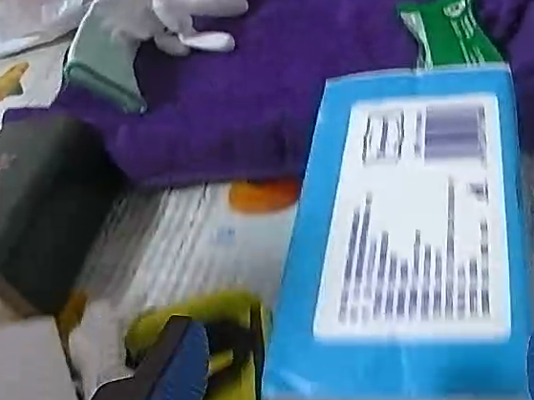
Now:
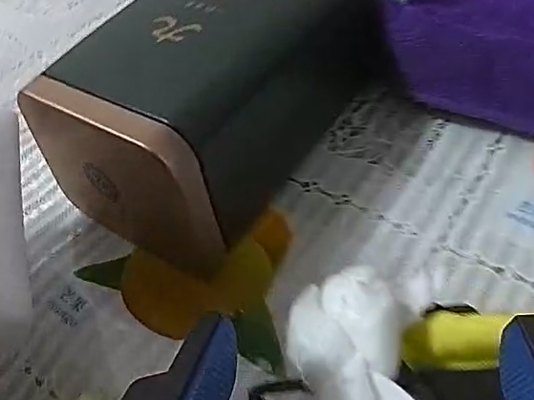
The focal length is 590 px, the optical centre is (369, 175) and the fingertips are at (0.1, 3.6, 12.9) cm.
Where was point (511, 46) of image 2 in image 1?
[181, 133]
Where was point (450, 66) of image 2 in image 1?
[153, 159]
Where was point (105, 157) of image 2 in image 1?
out of view
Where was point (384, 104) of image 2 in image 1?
[135, 193]
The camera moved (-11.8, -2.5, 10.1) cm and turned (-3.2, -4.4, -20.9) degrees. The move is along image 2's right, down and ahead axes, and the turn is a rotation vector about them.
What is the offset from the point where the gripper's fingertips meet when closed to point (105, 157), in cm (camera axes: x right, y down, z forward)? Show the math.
In image 1: out of view, so can't triangulate
Depth by eye ≈ 17.1 cm
Right of the camera ≈ -8.2 cm
Down from the camera ≈ -0.6 cm
Offset = (right, down, depth) - fingertips = (-8.2, -0.6, 17.1) - (0.1, 3.6, 12.9) = (-8.3, -4.2, 4.2) cm
Between the fingers? no
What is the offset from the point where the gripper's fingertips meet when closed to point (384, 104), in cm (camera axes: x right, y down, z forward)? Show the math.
In image 1: (135, 193)
Lens distortion: too large to triangulate
Depth by eye ≈ 25.8 cm
Right of the camera = (x - centre x) * depth / focal length = (384 - 369) * 25.8 / 590 = 0.7 cm
Down from the camera = (y - centre y) * depth / focal length = (104 - 175) * 25.8 / 590 = -3.1 cm
Offset = (right, down, depth) - fingertips = (0.7, -3.1, 25.8) - (0.1, 3.6, 12.9) = (0.6, -6.7, 12.9) cm
Between the fingers? no
